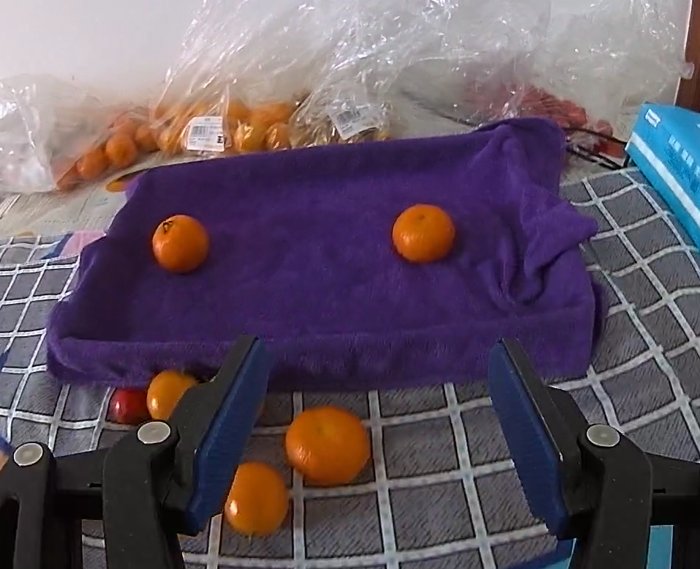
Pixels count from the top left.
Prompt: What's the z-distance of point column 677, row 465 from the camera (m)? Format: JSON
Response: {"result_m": 0.067}

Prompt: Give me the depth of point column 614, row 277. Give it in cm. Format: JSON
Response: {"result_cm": 27.3}

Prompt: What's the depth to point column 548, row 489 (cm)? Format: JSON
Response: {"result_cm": 6.9}

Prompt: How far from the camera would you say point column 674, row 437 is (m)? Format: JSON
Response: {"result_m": 0.185}

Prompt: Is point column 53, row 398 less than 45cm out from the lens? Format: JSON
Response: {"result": true}

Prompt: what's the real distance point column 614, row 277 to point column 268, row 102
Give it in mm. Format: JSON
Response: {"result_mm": 370}

